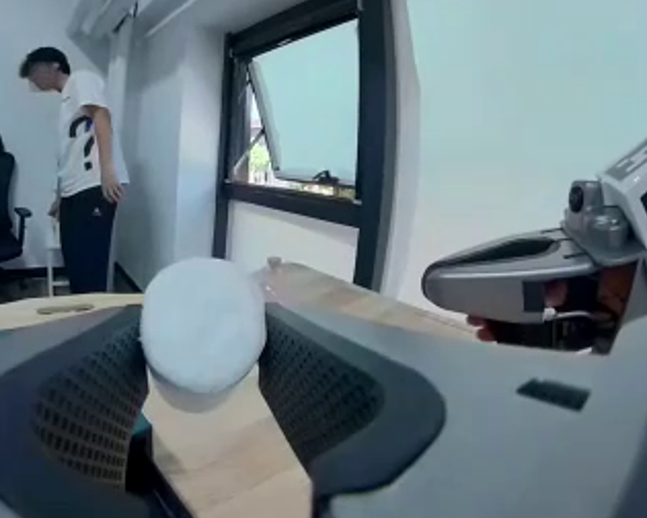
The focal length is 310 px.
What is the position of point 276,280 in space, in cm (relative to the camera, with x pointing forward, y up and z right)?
(71.5, -5.0, -10.3)

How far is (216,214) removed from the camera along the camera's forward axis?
1.74 m

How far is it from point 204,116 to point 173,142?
0.768 feet

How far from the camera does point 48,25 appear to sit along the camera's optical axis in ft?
4.00

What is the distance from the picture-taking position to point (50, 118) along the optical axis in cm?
152.0

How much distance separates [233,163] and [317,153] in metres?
0.49

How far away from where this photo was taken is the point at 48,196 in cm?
170.9

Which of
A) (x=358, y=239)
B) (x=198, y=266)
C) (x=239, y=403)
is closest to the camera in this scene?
(x=198, y=266)

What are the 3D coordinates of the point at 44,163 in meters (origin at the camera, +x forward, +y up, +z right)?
(1.601, 0.594, -2.036)

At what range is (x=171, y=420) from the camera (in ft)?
1.21

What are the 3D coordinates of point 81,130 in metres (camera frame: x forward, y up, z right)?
(1.109, 0.582, -1.169)

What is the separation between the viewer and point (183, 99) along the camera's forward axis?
53.21 inches

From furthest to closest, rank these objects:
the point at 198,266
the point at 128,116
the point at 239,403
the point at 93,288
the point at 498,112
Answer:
the point at 128,116, the point at 93,288, the point at 498,112, the point at 239,403, the point at 198,266

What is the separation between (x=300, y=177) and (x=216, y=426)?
155.9 cm

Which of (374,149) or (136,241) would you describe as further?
(136,241)

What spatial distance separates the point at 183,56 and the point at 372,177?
120.9cm

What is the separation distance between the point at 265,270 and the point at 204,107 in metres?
1.09

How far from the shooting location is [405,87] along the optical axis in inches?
41.66

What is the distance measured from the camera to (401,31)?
3.245ft

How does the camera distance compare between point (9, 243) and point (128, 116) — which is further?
point (128, 116)

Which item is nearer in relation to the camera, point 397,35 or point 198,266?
point 198,266

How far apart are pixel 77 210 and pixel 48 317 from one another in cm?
112.8

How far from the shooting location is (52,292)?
5.351 feet
